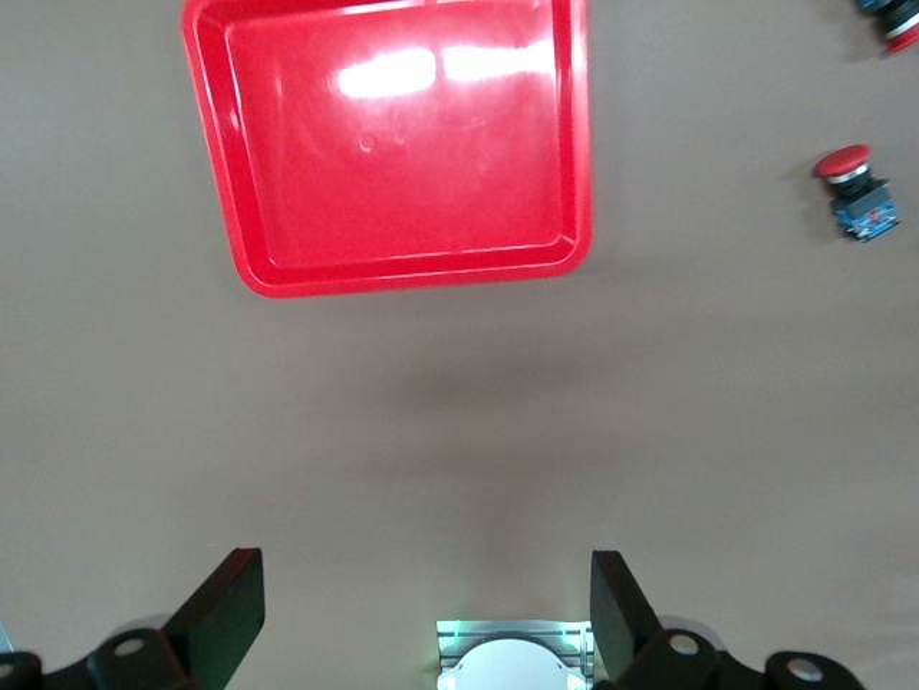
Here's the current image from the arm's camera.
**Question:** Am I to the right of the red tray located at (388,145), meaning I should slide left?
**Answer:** Yes.

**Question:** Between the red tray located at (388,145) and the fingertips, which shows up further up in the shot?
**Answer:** The red tray located at (388,145).

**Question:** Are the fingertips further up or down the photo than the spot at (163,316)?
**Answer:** Down.

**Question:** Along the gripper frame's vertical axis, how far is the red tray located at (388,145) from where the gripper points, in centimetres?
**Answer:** up 21.9

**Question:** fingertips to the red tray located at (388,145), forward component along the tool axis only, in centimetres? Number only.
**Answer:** 36.4

